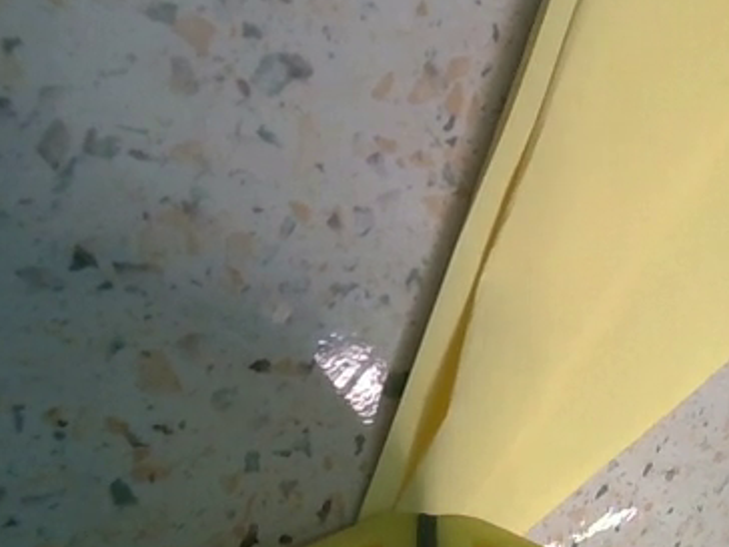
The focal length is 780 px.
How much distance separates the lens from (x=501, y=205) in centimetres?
8.8

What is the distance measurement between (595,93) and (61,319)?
0.064 meters

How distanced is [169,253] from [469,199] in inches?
1.34

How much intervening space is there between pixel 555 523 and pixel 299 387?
0.162 ft

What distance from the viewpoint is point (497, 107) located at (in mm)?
87

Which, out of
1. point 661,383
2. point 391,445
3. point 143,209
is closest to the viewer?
point 143,209

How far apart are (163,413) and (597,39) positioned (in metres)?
0.064

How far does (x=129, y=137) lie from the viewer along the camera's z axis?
0.222 ft

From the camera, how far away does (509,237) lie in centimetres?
9.1

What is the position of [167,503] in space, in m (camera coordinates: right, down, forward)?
(-0.019, 0.022, 0.077)

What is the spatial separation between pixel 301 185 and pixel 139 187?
1.6 centimetres

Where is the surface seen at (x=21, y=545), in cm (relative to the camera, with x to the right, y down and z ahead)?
(-3.0, 2.4, 7.1)

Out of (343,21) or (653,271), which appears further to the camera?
(653,271)

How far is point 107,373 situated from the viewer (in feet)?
0.234

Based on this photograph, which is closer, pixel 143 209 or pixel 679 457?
pixel 143 209

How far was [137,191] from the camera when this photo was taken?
0.226 feet

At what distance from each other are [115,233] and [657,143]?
69 millimetres

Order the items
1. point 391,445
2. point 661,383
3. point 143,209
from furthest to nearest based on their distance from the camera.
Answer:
point 661,383 > point 391,445 > point 143,209

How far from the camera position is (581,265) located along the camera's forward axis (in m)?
0.098

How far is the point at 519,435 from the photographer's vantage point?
3.93 inches

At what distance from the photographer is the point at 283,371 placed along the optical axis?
0.081 metres

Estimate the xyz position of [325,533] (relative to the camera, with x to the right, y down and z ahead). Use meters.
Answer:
(-0.004, 0.029, 0.088)

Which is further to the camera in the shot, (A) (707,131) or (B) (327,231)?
(A) (707,131)
